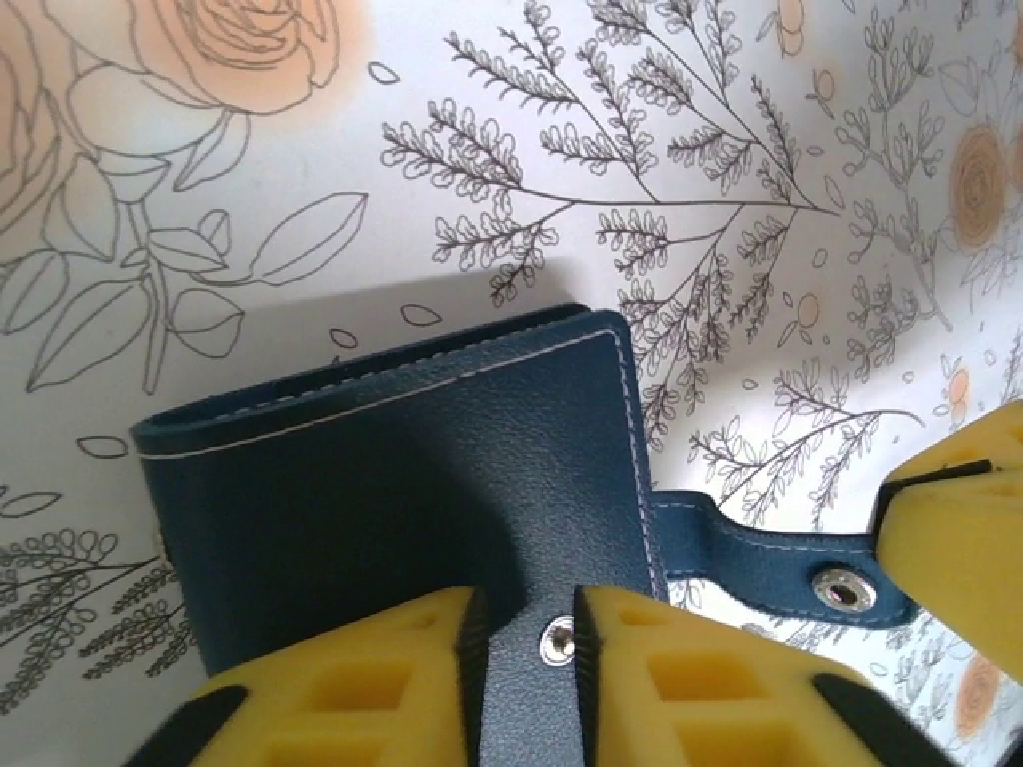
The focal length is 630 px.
From this photo, how wide is the small metal stud at [843, 590]? Answer: Approx. 1.1 centimetres.
